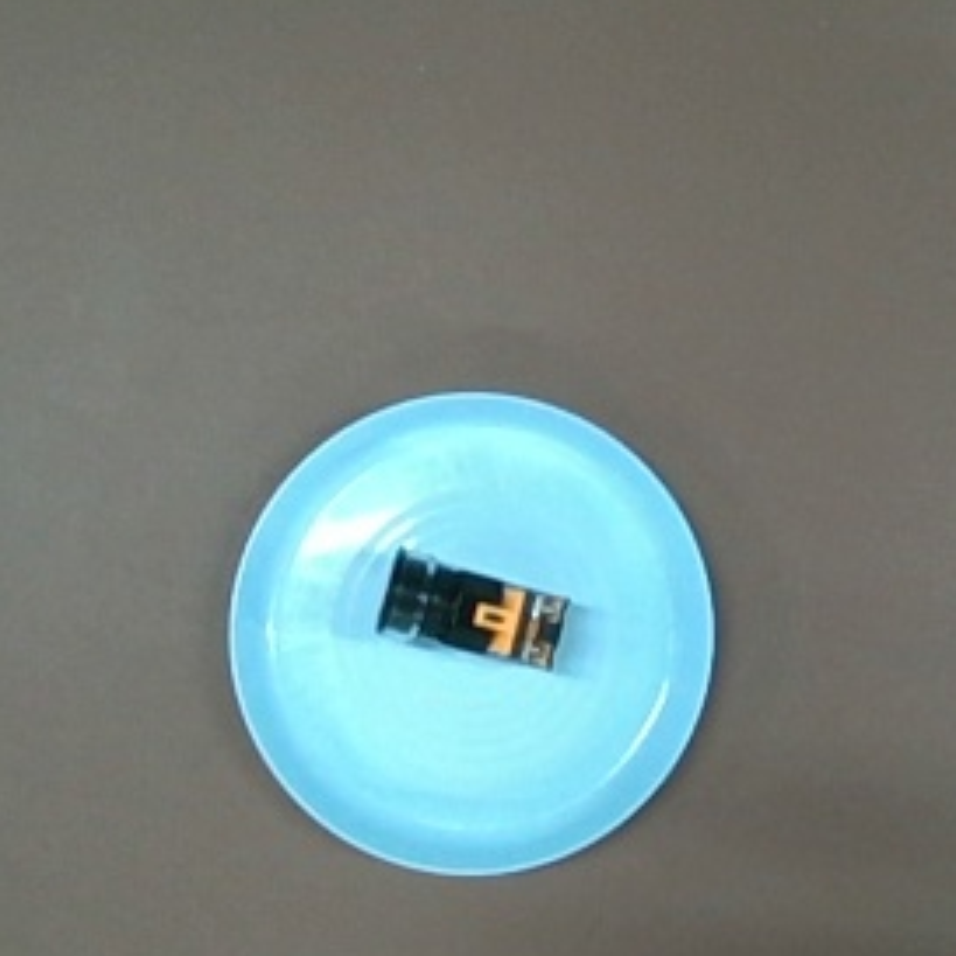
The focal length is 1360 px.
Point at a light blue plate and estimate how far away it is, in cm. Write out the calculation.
Pixel: (449, 761)
Edges: (232, 633), (712, 633)
Size in the image = 712 - 232 = 480 px
Real size ~ 18.6 cm
Depth = focal length * real size / size in the image = 1360 * 18.6 / 480 = 52.7 cm
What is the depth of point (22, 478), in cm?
53.1
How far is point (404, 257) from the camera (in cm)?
54.2
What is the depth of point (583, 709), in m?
0.54
